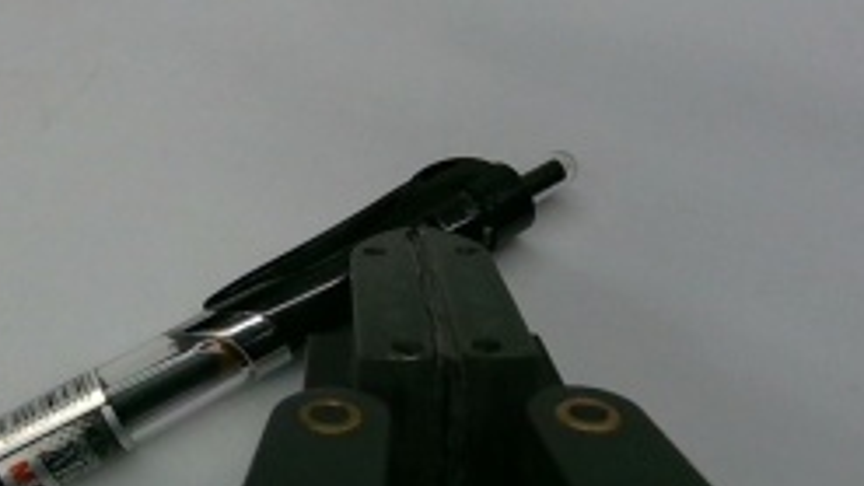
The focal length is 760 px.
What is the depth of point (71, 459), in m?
0.099
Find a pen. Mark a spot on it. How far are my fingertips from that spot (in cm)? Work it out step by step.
Where the fingertips would meet: pixel (408, 285), depth ≈ 11.2 cm
Pen: pixel (26, 452), depth ≈ 9.7 cm
Ahead = object depth − fingertip depth = 9.7 − 11.2 = -1.5 cm
Right of the fingertips ≈ -5.0 cm
Down from the fingertips ≈ 2.1 cm
Total distance = √(ahead² + right² + down²) = √((-1.5)² + (-5.0)² + 2.1²) = 5.6 cm
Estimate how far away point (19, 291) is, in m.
0.114
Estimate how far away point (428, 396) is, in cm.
7.5
